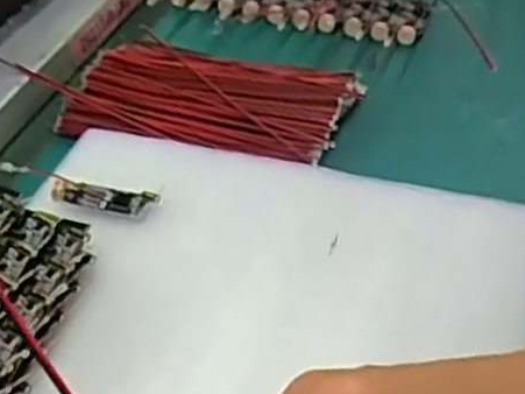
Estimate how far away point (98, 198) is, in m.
0.353
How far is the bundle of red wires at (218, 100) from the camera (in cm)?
41.1
